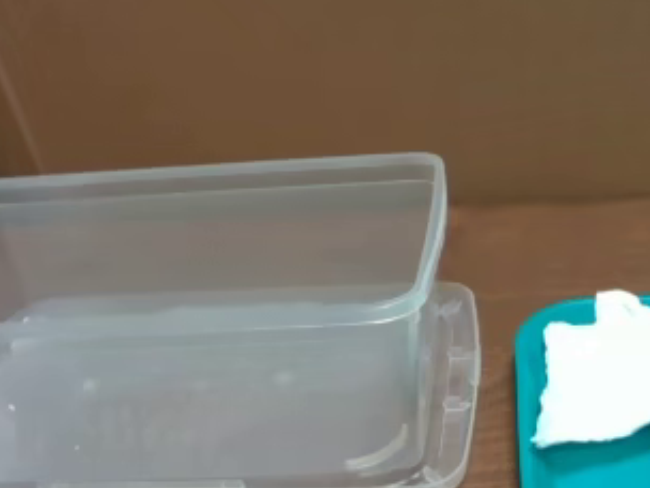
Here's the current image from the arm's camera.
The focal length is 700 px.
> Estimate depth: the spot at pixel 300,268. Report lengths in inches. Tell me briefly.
Looks like 18.6 inches.
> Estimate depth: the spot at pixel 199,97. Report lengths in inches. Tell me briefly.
Looks like 25.6 inches.
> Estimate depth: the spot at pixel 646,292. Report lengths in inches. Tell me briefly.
Looks like 17.0 inches.
